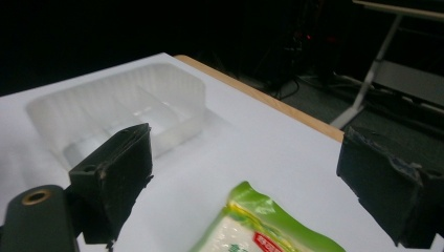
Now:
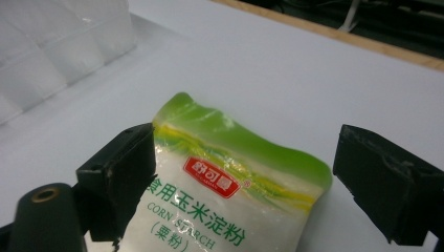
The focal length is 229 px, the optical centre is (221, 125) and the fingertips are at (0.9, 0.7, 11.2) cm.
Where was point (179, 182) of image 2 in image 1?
[250, 249]
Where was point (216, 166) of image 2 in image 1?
[272, 241]
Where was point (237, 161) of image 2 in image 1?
[284, 238]
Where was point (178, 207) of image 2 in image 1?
out of view
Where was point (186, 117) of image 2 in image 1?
[248, 199]
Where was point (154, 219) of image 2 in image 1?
out of view
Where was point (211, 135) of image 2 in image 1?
[265, 216]
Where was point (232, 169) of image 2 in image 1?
[282, 244]
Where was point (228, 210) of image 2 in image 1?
out of view
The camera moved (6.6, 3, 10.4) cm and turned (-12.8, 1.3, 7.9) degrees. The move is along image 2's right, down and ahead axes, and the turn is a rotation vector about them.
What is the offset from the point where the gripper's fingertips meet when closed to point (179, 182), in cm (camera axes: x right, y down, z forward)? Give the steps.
Same point in image 1: (250, 249)
Lens distortion: small
Corrected for the turn = (250, 249) rotated by (12.8, -1.3, -7.9) degrees = (254, 185)
Shift in x = 254 − 179 = 75 px
Pixels from centre = 254 − 221 = 33 px
Depth = (focal length × move right − pixels from centre × move ahead) ÷ shift = (229 × 6.6 − 33 × 10.4) ÷ 75 = (1511.4 − 343.2) ÷ 75 = 1168.2 ÷ 75 = 15.6 cm
Right of the camera = (x − centre x) × depth ÷ focal length = (179 − 221) × 15.6 ÷ 229 = -2.9 cm
Down from the camera = (y − centre y) × depth ÷ focal length = (182 − 125) × 15.6 ÷ 229 = 3.9 cm
Offset = (right, down, depth) − fingertips = (-2.9, 3.9, 15.6) − (0.9, 0.7, 11.2) = (-3.8, 3.2, 4.4) cm
Is that point where the fingertips would close? no
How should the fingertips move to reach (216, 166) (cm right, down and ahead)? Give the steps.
Same point in image 1: (272, 241)
Lens distortion: small
Corrected for the turn = (272, 241) rotated by (12.8, -1.3, -7.9) degrees = (274, 175)
Shift in x = 274 − 216 = 58 px
Pixels from centre = 274 − 221 = 53 px
Depth = (focal length × move right − pixels from centre × move ahead) ÷ shift = (229 × 6.6 − 53 × 10.4) ÷ 58 = (1511.4 − 551.2) ÷ 58 = 960.2 ÷ 58 = 16.6 cm
Right of the camera = (x − centre x) × depth ÷ focal length = (216 − 221) × 16.6 ÷ 229 = -0.4 cm
Down from the camera = (y − centre y) × depth ÷ focal length = (166 − 125) × 16.6 ÷ 229 = 3.0 cm
Offset = (right, down, depth) − fingertips = (-0.4, 3.0, 16.6) − (0.9, 0.7, 11.2) = (-1.3, 2.3, 5.4) cm
Is that point where the fingertips would close? no
